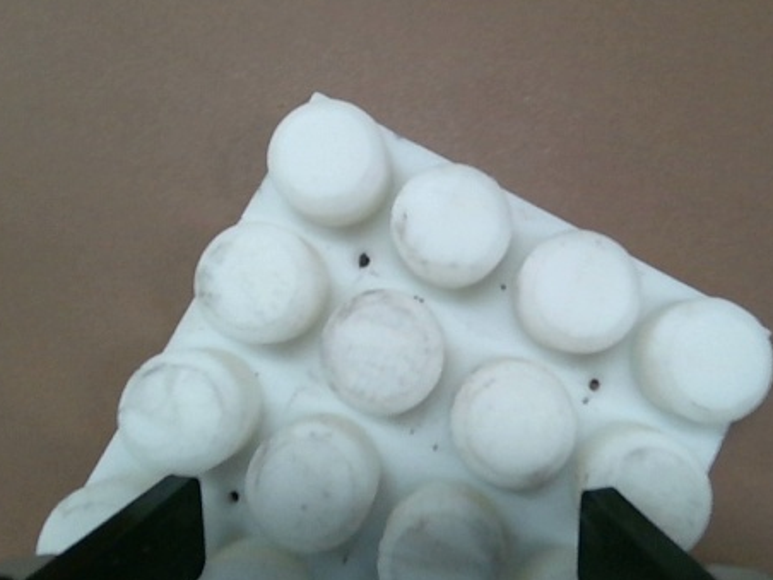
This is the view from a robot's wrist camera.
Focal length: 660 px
### Are the gripper fingertips closer than 6 cm to the white square studded plastic plate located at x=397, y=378?
Yes.

